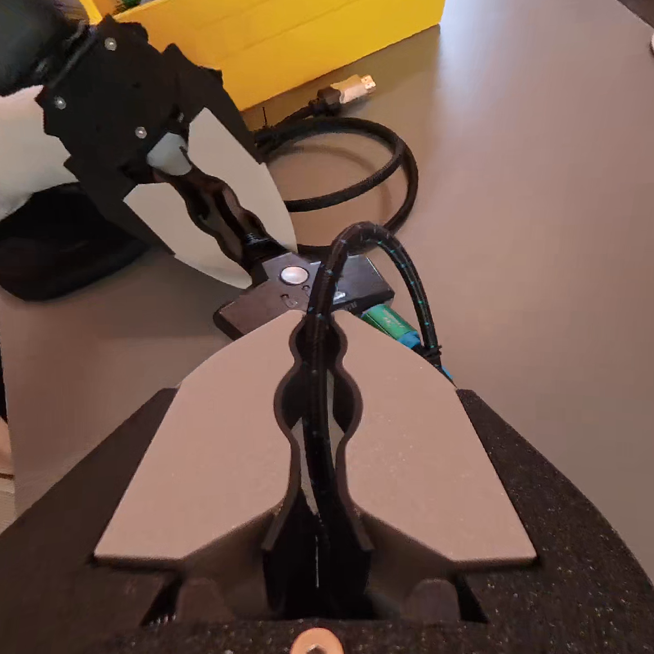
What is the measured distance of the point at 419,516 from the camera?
6.9 cm

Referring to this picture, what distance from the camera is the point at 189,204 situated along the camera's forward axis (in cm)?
26.1

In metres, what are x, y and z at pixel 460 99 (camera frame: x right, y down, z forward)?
(0.107, -0.182, 0.373)

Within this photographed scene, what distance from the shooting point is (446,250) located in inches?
12.17

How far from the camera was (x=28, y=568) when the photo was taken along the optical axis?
0.199ft

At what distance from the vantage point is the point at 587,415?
25.0cm

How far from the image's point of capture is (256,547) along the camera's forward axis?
0.221ft

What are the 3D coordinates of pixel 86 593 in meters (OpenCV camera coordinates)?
(-0.032, 0.035, 0.058)

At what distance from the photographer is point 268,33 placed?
0.346 metres

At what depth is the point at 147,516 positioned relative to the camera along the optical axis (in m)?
0.068

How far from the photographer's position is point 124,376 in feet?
0.939

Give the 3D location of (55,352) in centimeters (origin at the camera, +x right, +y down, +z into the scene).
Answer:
(-18.0, 1.8, 29.9)
